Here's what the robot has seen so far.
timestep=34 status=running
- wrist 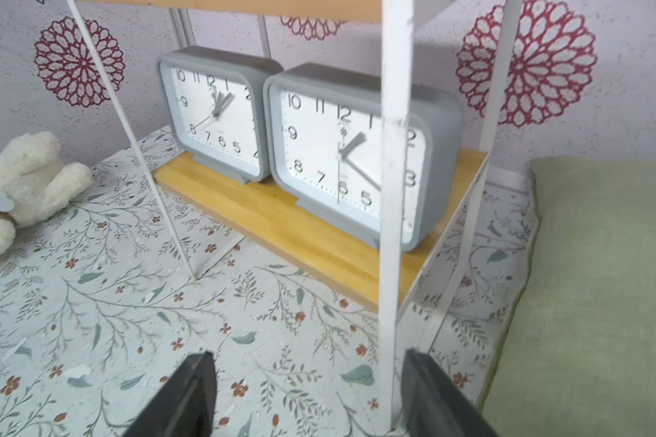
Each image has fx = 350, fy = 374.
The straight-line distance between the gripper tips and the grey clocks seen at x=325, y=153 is 7.6 inches.
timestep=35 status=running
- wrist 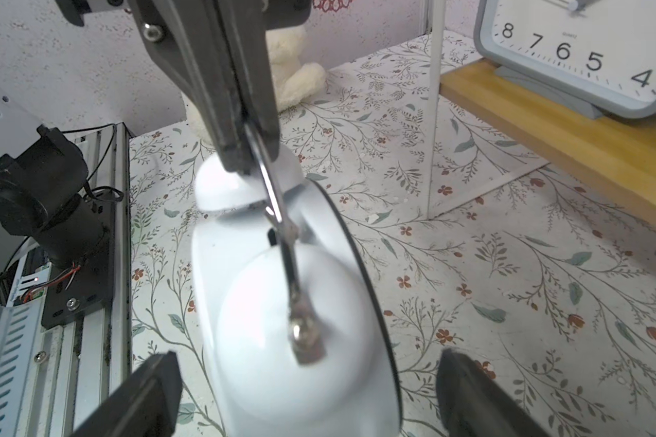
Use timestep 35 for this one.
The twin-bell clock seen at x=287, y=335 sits 1.0 inches from the gripper's fingertips.
